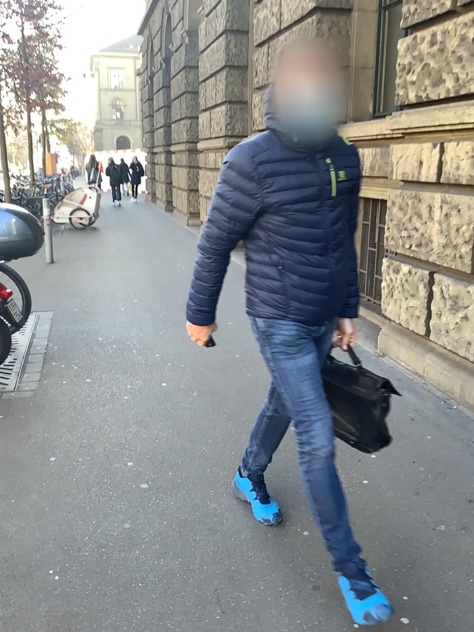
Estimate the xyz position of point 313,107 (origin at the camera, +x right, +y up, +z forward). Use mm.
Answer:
(241, 663, 1964)

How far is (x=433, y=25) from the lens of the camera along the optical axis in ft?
12.5

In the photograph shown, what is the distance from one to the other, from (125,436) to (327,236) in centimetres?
174

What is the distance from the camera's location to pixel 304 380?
212cm

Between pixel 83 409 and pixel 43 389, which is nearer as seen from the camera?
pixel 83 409

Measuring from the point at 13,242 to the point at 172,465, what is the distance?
1856 mm

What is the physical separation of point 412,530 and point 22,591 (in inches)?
58.4

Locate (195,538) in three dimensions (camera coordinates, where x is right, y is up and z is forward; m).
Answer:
(-0.16, -0.86, 2.44)

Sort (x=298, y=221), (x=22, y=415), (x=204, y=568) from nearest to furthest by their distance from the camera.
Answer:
1. (x=298, y=221)
2. (x=204, y=568)
3. (x=22, y=415)

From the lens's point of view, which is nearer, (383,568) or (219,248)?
(219,248)

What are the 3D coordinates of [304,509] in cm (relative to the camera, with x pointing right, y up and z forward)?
(28, -81, 263)

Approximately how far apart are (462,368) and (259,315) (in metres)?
2.16

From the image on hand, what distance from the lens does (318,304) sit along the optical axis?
7.14 feet

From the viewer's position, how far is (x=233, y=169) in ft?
6.53

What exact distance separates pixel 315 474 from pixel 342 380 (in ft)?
1.43

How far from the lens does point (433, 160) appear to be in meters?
3.91

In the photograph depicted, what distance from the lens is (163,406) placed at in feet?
12.2

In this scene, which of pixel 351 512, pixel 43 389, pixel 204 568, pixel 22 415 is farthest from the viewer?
pixel 43 389

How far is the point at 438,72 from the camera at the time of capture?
12.3ft

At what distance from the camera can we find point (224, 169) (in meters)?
2.03

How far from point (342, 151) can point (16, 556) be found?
74.2 inches

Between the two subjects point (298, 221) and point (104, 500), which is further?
point (104, 500)

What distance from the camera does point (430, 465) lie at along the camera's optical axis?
3.03 metres
